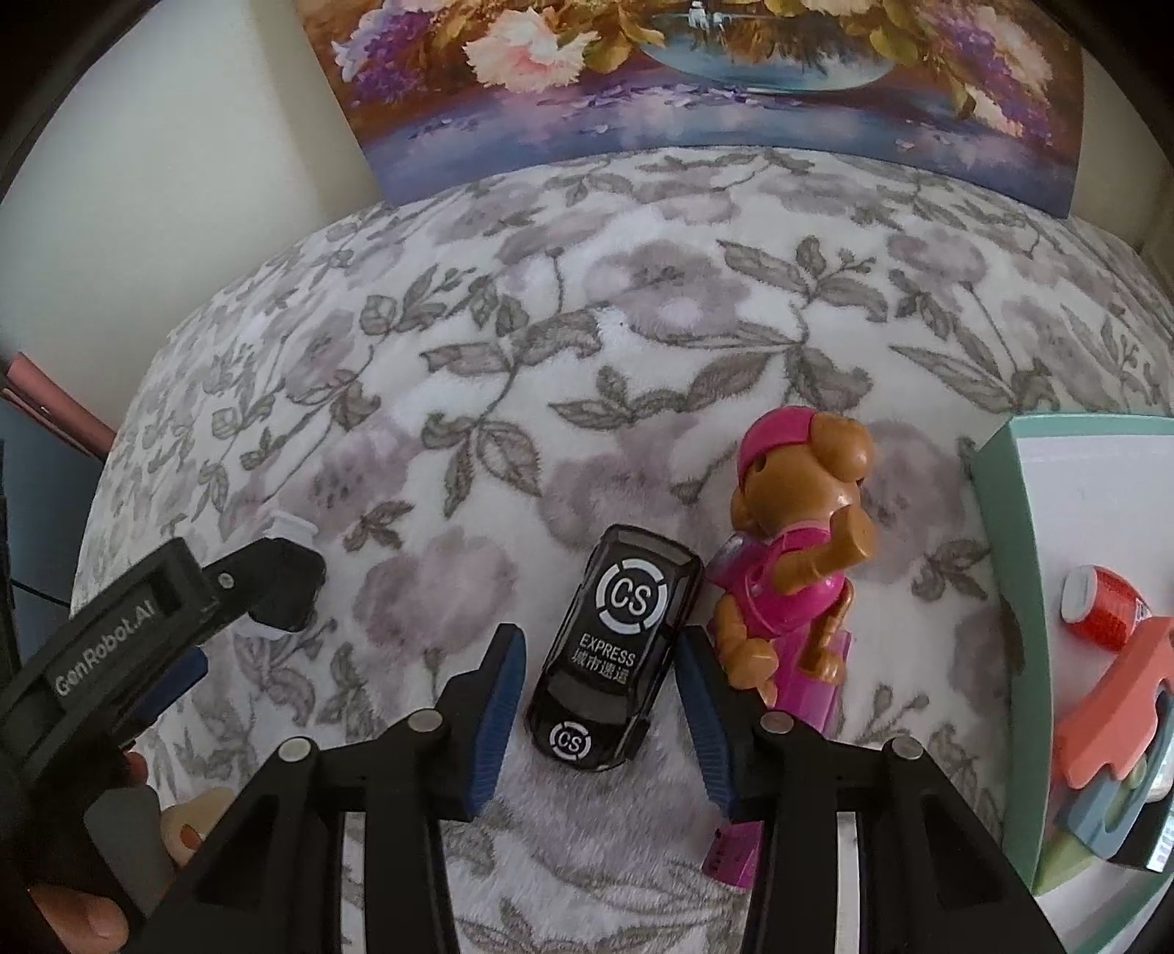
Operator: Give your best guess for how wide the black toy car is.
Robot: 2.8 cm.
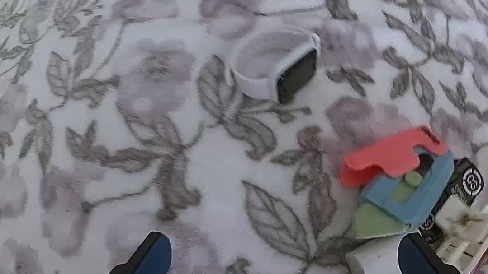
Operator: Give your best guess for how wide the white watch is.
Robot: 5.7 cm.
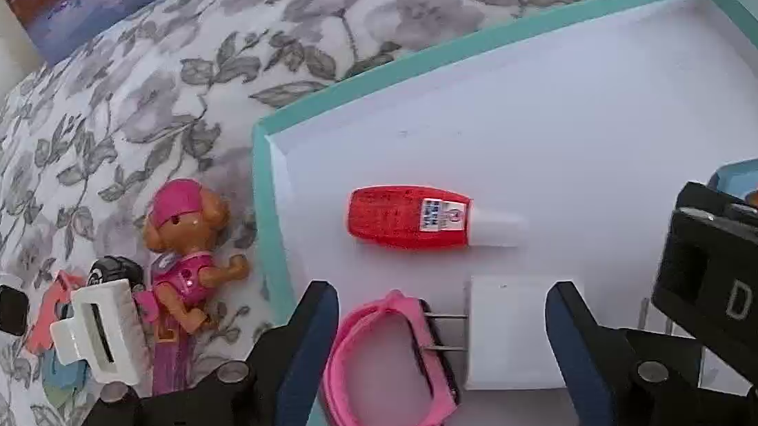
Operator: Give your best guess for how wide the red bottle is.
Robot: 2.5 cm.
